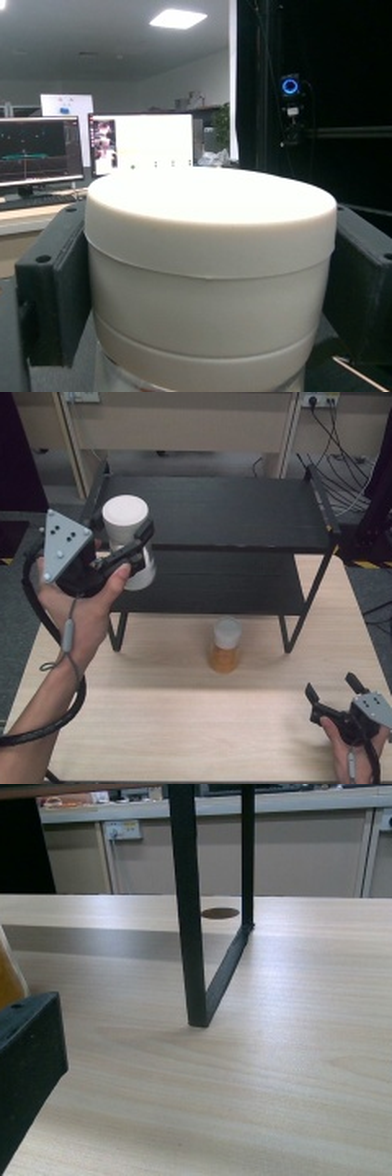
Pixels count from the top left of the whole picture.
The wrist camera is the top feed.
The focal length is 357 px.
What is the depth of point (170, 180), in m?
0.089
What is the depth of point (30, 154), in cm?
170.0
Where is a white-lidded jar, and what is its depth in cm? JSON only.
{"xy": [208, 262], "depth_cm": 6.4}
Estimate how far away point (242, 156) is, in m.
1.389
